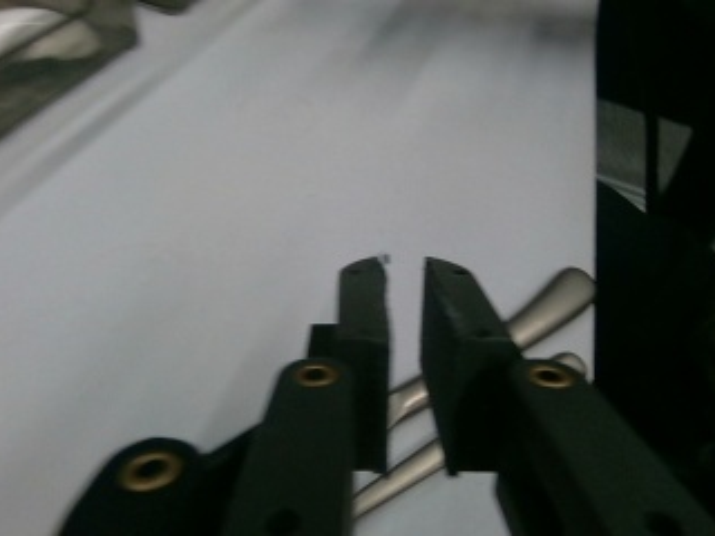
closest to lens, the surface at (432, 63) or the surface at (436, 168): the surface at (436, 168)
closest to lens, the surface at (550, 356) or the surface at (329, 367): the surface at (329, 367)
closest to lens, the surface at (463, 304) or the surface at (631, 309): the surface at (463, 304)
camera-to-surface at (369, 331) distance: 3 inches
